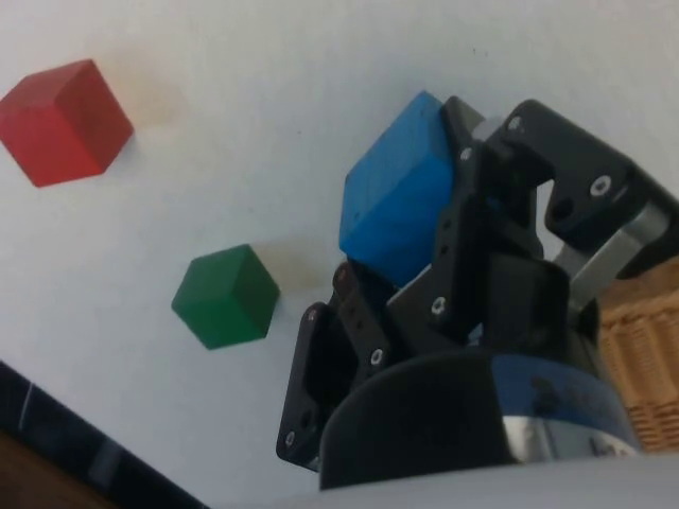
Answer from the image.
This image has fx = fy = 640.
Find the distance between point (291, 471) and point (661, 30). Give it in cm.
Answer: Somewhere around 51.6 centimeters.
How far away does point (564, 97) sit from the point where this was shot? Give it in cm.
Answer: About 34.9 centimeters from the camera.
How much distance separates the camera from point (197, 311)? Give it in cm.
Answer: I'd say 43.5 centimeters.
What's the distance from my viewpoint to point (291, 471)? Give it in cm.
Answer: 66.0 centimeters or so.
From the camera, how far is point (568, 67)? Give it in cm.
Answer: It's 33.7 centimeters away.
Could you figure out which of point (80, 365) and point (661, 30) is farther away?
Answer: Point (80, 365) is further away.
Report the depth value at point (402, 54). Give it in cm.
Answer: Looks like 34.5 centimeters.
